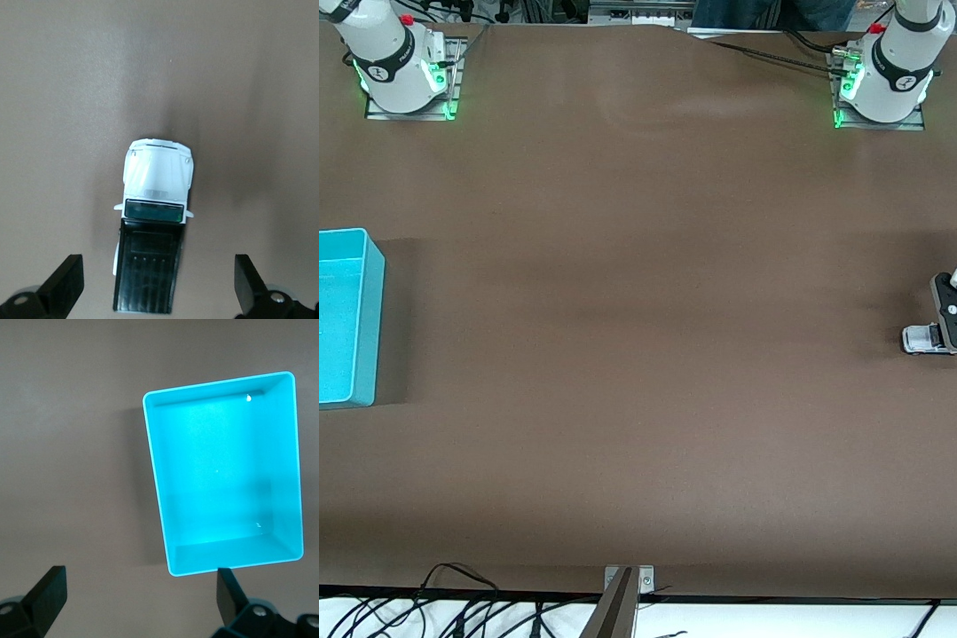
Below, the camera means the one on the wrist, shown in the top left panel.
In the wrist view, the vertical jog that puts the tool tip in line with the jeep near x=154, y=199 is 0.035 m up.
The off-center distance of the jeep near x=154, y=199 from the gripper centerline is 0.004 m to the left.
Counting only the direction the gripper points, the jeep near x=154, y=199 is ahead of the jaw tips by 0.021 m.
